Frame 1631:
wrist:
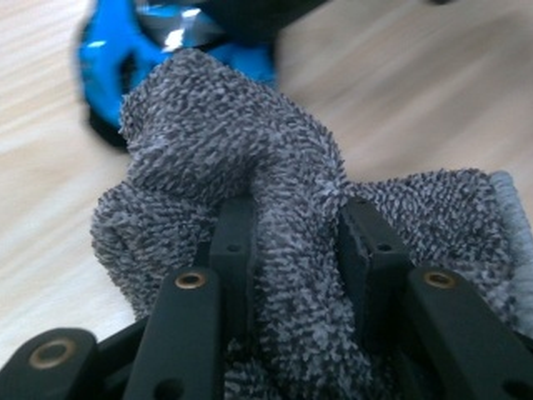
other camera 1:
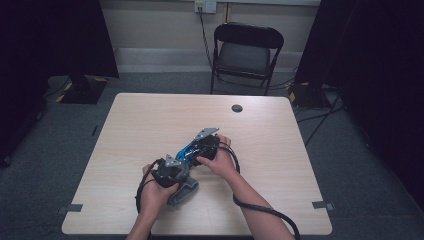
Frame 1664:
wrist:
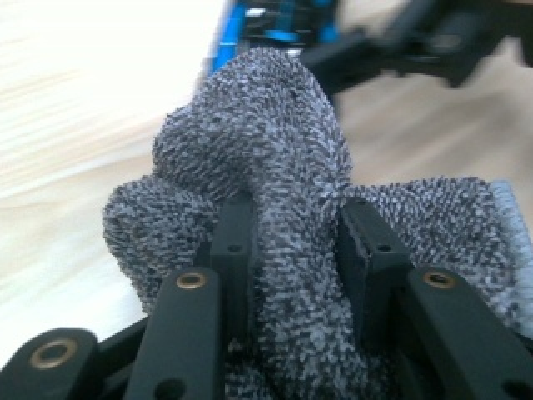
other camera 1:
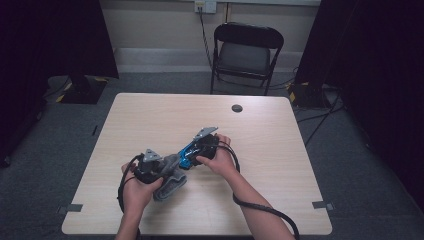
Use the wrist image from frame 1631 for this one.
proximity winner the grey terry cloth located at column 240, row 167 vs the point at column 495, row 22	the grey terry cloth located at column 240, row 167
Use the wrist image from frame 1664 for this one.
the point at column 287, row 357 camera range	7.3 cm
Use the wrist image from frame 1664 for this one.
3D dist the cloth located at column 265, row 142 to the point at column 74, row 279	10.8 cm
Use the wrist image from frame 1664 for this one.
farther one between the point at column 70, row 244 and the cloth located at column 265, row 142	the point at column 70, row 244
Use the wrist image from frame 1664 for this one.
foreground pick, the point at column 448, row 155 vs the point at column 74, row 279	the point at column 74, row 279
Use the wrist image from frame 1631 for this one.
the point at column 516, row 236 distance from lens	10.5 cm
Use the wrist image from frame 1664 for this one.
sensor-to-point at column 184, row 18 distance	22.4 cm
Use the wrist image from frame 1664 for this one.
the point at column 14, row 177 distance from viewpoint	16.3 cm
